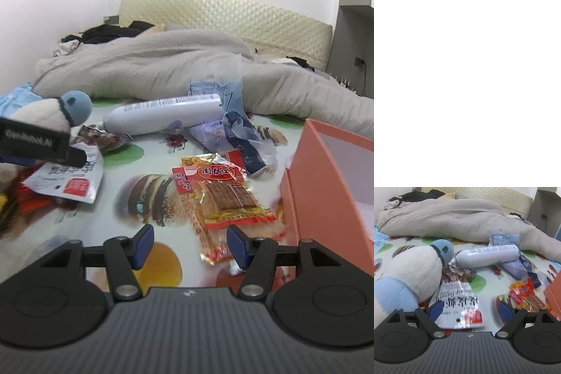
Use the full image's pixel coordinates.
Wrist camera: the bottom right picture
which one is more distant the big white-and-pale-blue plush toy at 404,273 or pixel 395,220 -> That would be pixel 395,220.
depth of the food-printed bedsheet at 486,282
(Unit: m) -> It's roughly 0.303 m from the lens.
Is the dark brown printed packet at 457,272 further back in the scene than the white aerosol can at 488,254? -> no
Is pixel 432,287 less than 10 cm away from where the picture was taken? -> no
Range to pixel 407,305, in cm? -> Somewhere near 12.5 cm.
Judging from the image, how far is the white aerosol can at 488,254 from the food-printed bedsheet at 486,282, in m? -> Straight line: 0.080 m.
